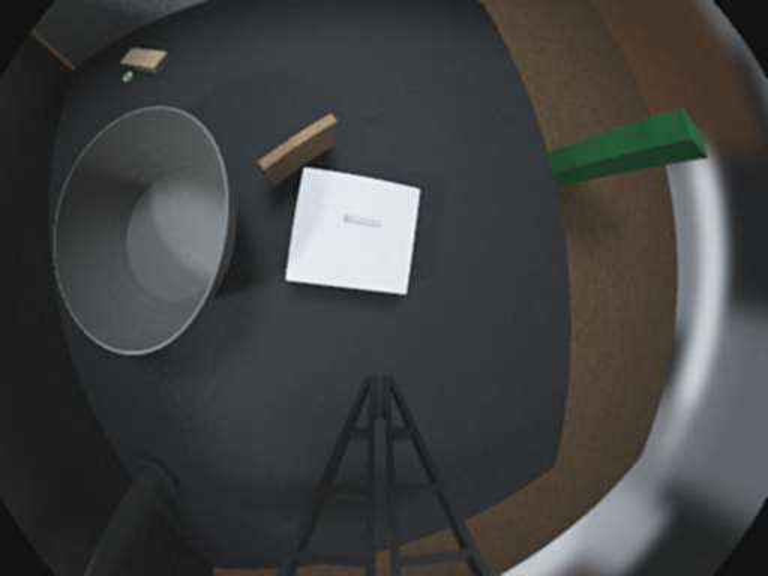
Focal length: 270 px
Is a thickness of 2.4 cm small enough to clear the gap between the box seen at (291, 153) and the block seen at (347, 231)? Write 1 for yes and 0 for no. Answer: 0
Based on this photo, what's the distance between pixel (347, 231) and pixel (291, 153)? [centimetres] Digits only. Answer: 9.8
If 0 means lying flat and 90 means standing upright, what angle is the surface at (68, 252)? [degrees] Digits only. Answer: 82
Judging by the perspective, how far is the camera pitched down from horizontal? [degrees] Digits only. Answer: 74
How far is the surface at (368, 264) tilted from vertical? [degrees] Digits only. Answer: 90
